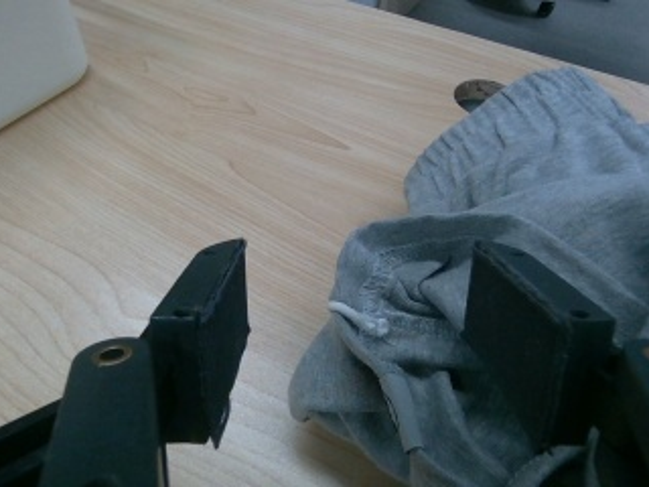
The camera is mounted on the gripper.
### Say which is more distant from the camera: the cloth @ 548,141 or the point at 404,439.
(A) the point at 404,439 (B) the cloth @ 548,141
B

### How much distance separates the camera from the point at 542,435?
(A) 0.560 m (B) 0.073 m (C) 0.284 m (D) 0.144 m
B

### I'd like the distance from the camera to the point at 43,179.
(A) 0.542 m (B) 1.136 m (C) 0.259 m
C

